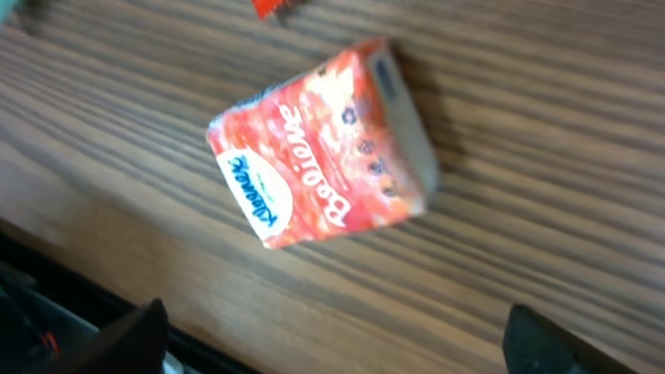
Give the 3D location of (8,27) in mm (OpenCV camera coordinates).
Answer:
(-168, -82, 205)

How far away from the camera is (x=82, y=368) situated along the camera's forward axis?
0.065m

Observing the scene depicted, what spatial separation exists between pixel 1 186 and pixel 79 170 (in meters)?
0.099

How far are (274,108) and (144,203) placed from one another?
0.137m

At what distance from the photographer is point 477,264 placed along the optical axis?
6.13 inches

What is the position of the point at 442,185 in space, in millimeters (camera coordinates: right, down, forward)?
(40, -1, 146)

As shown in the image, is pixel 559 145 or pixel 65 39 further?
pixel 65 39

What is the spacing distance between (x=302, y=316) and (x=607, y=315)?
13.5 centimetres

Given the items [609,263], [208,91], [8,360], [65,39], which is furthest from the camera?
[8,360]

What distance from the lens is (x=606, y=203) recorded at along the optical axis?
12.6 cm

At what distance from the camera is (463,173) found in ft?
0.462

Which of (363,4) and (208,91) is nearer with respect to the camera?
(363,4)

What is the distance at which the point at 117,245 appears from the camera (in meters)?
0.258

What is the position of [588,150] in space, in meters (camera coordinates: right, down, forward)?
(0.079, -0.011, 0.121)

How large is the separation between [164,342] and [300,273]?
106 millimetres

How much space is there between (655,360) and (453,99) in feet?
0.392

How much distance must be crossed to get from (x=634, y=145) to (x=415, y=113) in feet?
0.211

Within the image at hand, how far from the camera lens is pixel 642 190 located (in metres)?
0.120

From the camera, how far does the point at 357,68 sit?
4.25 inches

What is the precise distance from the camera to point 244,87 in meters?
0.162

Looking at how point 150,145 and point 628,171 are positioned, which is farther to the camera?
point 150,145

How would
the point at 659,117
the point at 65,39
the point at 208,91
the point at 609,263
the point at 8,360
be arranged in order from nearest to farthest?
the point at 659,117 < the point at 609,263 < the point at 208,91 < the point at 65,39 < the point at 8,360

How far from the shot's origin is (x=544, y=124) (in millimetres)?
123
